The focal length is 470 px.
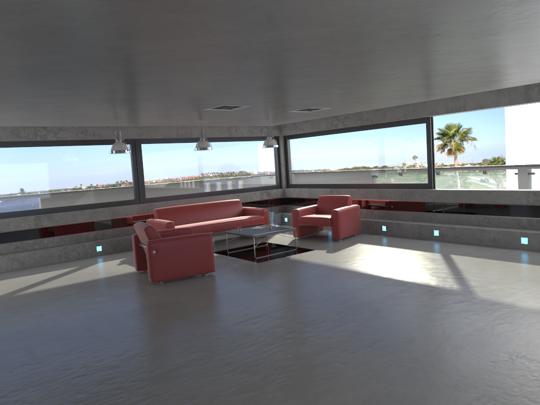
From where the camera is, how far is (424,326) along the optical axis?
4.67m

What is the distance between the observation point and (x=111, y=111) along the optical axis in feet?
22.8

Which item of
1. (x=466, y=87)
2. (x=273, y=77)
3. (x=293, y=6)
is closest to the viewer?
(x=293, y=6)

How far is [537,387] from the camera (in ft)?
11.0

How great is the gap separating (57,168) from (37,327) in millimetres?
5148

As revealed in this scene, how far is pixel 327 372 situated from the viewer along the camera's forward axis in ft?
12.5

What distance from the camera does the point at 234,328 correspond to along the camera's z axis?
4970 mm

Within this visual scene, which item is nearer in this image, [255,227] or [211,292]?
[211,292]

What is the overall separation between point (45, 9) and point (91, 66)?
1.47m

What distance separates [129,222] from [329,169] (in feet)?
16.8

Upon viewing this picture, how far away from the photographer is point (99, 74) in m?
4.33

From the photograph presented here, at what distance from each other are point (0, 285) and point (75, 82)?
4730mm

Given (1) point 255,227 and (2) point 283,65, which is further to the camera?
(1) point 255,227

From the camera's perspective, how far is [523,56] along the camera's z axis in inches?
188

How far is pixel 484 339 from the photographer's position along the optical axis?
4.27 m

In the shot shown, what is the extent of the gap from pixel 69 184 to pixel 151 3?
8182 mm

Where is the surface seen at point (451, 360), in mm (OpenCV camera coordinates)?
(1507, 1310, 3879)

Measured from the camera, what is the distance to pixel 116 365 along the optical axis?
165 inches

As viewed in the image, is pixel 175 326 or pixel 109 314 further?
pixel 109 314

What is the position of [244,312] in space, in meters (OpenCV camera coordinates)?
(-0.30, 1.29, 5.46)

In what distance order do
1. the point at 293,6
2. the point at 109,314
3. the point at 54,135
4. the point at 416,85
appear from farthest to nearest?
the point at 54,135
the point at 416,85
the point at 109,314
the point at 293,6

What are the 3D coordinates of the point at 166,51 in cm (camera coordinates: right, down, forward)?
(-81, -118, 367)

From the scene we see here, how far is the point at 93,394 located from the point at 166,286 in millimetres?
3277
